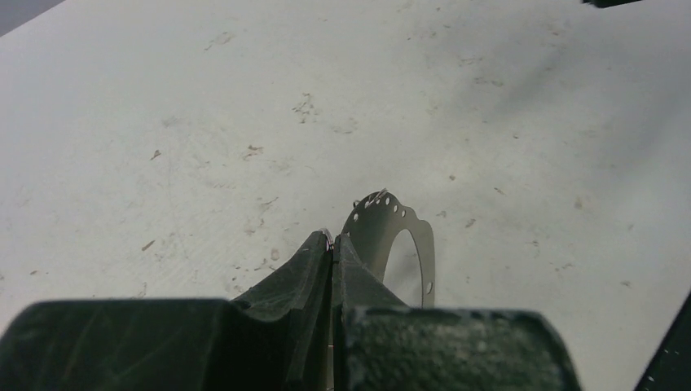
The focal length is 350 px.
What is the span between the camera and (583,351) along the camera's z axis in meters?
0.256

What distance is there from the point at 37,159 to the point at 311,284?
0.396m

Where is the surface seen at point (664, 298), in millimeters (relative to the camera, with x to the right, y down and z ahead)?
(247, 76, 268)

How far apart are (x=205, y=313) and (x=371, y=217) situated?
0.149 metres

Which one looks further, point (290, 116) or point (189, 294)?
point (290, 116)

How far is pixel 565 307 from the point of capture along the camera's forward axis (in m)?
0.269

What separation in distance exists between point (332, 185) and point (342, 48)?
0.169 metres

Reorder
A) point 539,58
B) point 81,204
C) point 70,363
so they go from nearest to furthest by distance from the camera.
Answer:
1. point 70,363
2. point 81,204
3. point 539,58

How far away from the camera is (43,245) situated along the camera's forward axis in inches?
12.12

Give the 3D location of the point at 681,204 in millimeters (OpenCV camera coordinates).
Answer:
(289, 3, 298)

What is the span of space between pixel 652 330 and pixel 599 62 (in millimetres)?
265

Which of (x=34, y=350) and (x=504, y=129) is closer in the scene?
(x=34, y=350)

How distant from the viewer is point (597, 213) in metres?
0.298

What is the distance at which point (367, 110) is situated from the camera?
0.352 m

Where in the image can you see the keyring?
[415, 235]

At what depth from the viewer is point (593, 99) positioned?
34.5 cm

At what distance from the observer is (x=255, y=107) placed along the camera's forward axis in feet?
1.179

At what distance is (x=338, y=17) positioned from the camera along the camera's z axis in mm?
408
